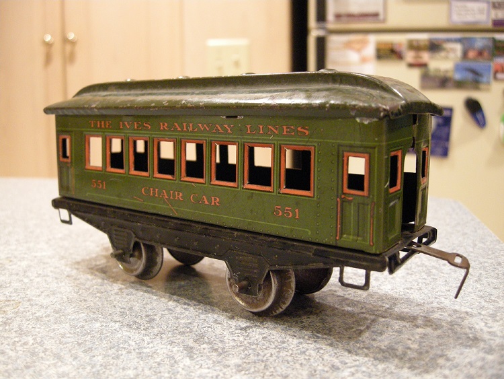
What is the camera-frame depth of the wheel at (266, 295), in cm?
18.5
